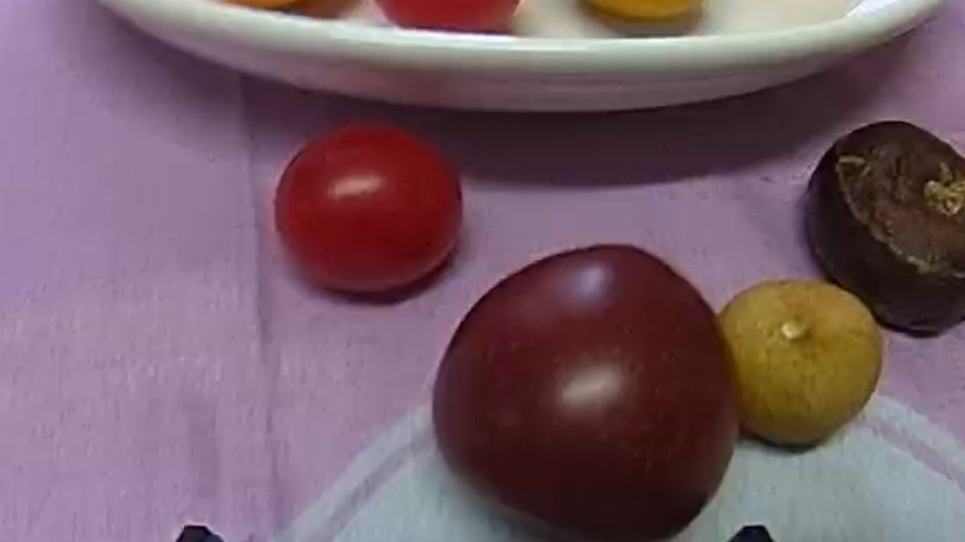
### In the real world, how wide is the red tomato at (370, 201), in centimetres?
3.0 centimetres

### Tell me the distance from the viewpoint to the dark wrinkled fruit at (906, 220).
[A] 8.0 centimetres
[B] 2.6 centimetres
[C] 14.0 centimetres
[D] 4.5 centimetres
C

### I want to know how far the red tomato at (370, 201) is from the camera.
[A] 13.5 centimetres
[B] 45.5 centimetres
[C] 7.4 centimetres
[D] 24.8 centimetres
A

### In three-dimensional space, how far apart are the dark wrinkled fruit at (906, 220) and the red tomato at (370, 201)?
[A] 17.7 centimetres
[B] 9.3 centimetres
B

